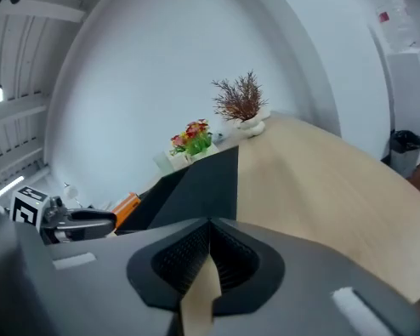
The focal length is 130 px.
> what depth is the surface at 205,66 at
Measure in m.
0.737
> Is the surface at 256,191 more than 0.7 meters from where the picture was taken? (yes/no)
No
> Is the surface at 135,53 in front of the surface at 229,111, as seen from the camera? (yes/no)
No
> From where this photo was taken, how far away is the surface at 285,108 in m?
0.775
